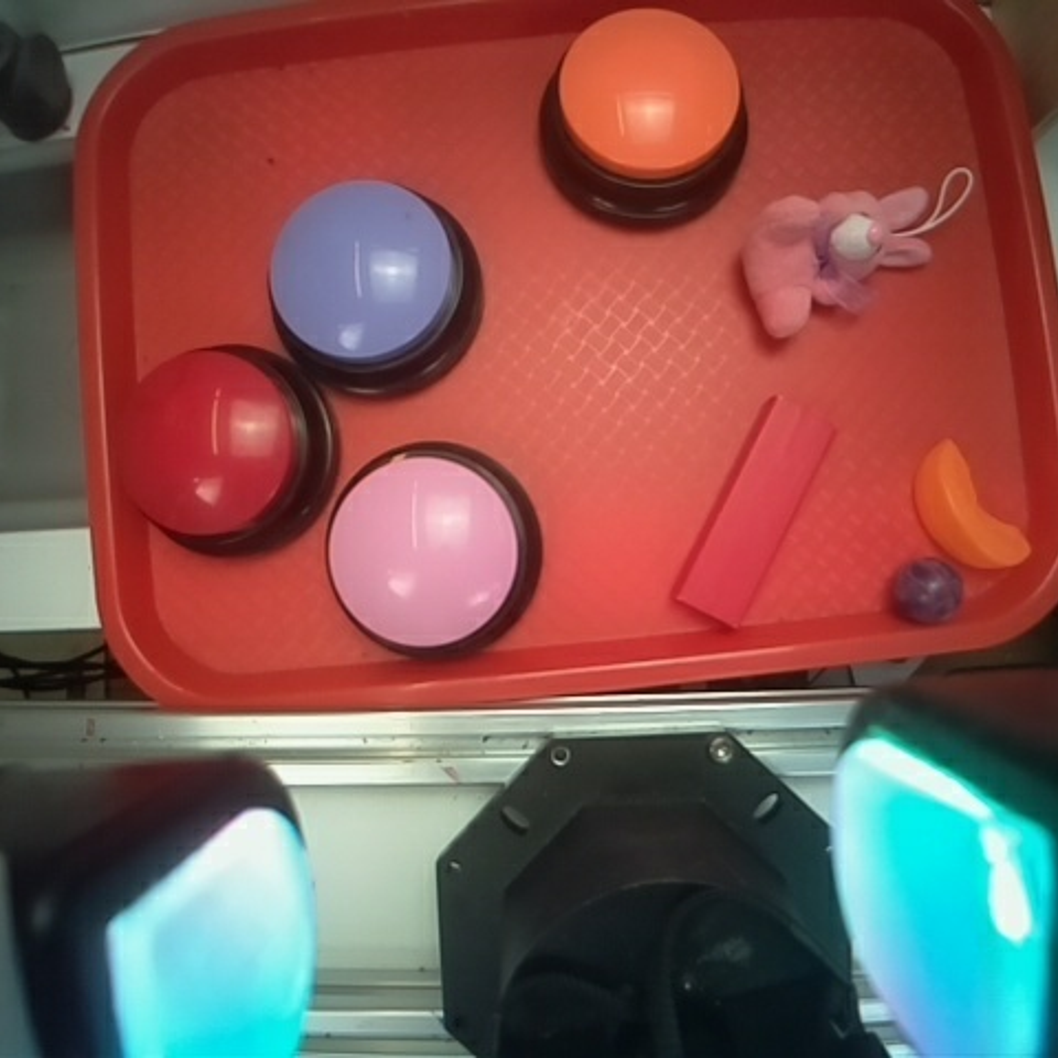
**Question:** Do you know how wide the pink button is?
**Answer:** 3.1 inches, roughly.

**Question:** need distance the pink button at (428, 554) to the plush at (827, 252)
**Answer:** That's roughly 7.6 inches.

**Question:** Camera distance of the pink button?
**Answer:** Roughly 10.5 inches.

